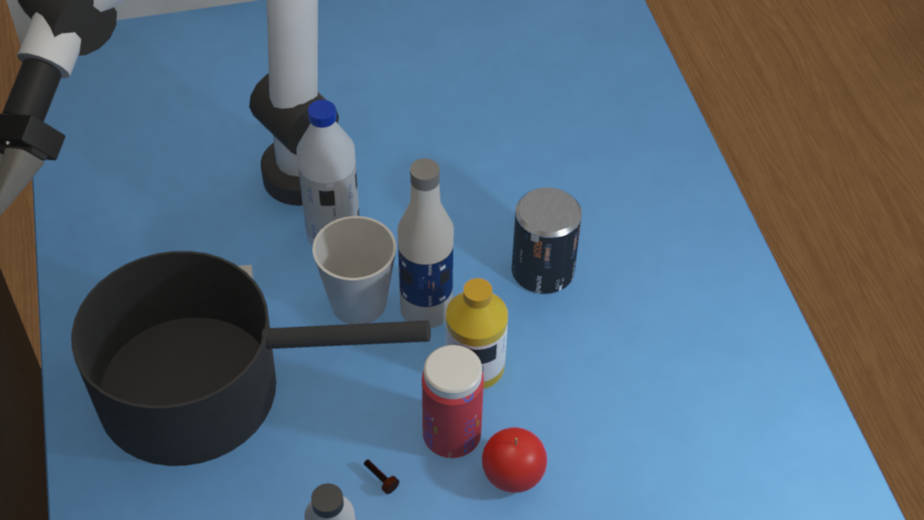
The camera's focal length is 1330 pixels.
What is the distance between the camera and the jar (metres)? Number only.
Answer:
1.31
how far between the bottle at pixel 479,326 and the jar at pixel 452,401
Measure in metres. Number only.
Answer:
0.10
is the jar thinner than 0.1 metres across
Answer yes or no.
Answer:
yes
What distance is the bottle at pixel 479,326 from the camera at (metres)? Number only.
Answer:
1.38
